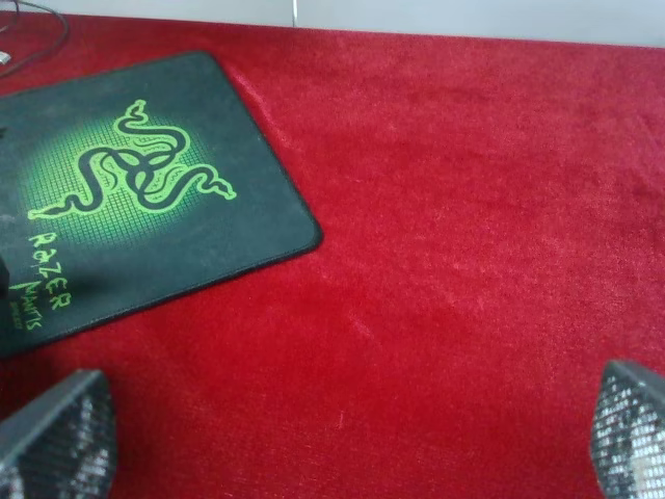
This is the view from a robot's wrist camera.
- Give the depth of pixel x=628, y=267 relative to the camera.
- Approximately 0.463 meters.
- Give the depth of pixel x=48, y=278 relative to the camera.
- Approximately 0.446 meters.
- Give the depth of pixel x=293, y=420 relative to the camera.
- Approximately 0.385 meters.
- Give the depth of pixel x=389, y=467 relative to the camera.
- Approximately 0.369 meters.
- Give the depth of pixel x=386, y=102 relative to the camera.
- Approximately 0.578 meters.
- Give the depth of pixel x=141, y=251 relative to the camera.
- Approximately 0.463 meters.
